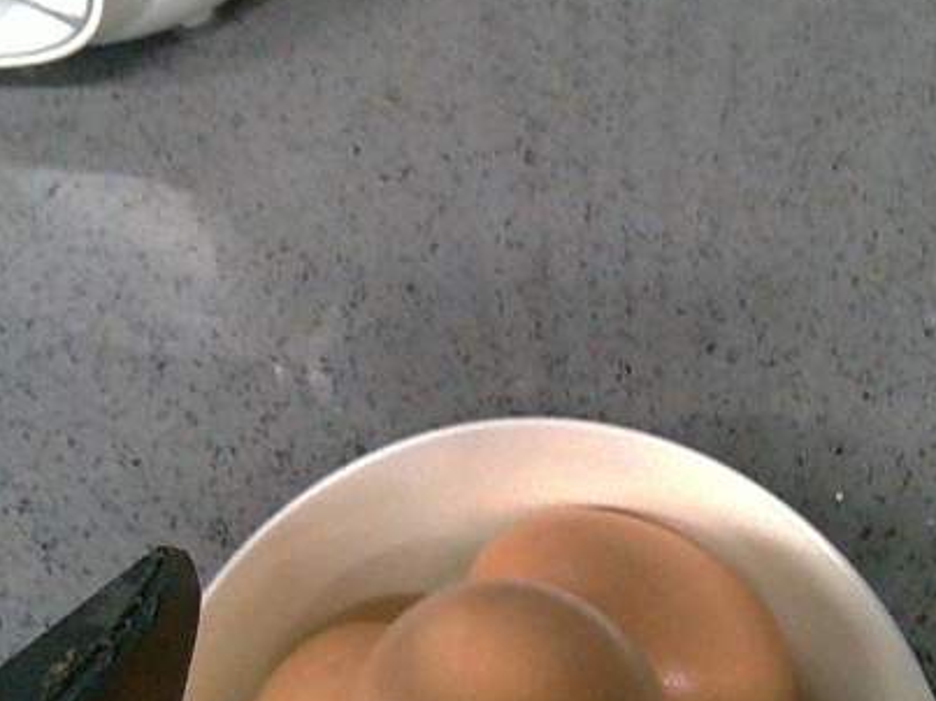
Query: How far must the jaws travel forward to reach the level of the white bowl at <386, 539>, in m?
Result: 0.047
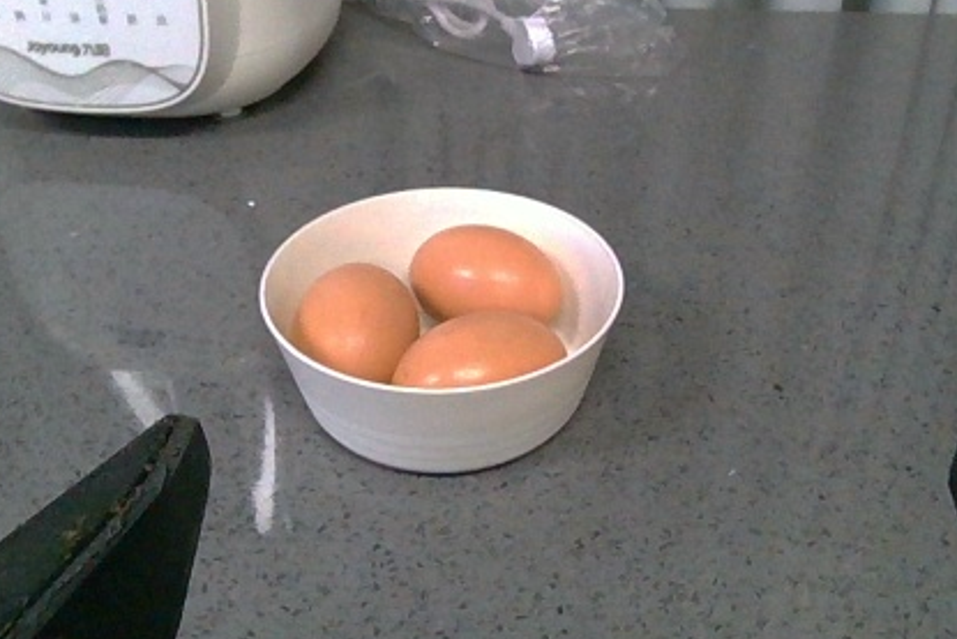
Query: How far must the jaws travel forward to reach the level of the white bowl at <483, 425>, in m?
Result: 0.127
